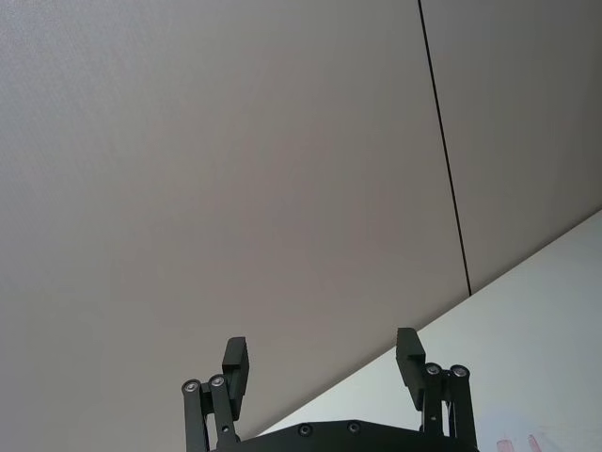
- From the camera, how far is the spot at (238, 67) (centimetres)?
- 36.0 centimetres
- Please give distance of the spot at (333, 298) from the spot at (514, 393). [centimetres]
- 20.7 centimetres
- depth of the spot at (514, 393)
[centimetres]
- 33.4 centimetres
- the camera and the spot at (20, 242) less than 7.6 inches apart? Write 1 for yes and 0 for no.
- 0
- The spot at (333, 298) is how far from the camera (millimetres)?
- 456 millimetres
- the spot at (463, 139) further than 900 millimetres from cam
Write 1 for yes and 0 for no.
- 0
